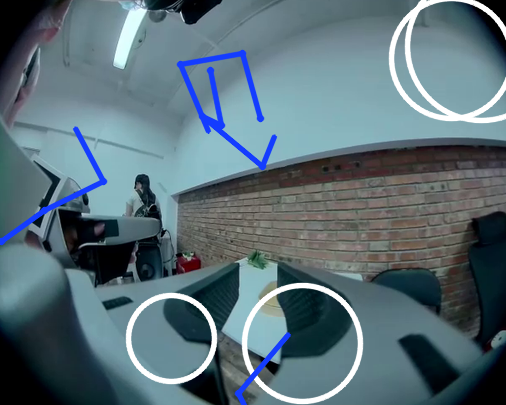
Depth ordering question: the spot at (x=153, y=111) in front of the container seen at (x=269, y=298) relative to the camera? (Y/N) N
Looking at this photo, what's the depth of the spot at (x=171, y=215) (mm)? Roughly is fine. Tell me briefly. Roughly 2030 millimeters from the viewpoint.
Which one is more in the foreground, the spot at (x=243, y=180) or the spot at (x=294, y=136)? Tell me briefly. The spot at (x=294, y=136) is closer.
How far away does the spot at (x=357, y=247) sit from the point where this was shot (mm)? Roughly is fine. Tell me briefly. That's 534 millimeters.
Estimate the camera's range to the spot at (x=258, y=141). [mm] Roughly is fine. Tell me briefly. The camera is 861 millimeters from the spot at (x=258, y=141).
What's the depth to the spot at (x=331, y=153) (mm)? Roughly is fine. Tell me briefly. I'd say 587 millimeters.
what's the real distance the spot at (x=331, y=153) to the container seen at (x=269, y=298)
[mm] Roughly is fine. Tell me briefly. roughly 751 millimeters
